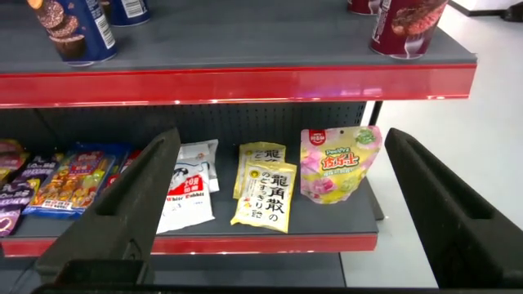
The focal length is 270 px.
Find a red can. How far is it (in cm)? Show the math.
Pixel: (407, 16)
Edge pixels: (378, 17), (433, 32)
Span in the image = √((433 − 378)² + (32 − 17)²) = 57 px
Real span ≈ 6.0 cm
Depth = focal length × real span ÷ span in the image = 270 × 6.0 ÷ 57 = 28.4 cm
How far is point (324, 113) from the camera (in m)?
0.76
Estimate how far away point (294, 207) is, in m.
0.67
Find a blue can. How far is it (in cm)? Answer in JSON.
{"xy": [73, 20], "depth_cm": 28.4}
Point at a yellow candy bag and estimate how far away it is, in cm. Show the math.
Pixel: (264, 201)
Edge pixels: (242, 191), (291, 199)
Span in the image = √((291 − 242)² + (199 − 191)²) = 50 px
Real span ≈ 12.2 cm
Depth = focal length × real span ÷ span in the image = 270 × 12.2 ÷ 50 = 65.9 cm
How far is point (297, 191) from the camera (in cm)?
69.9
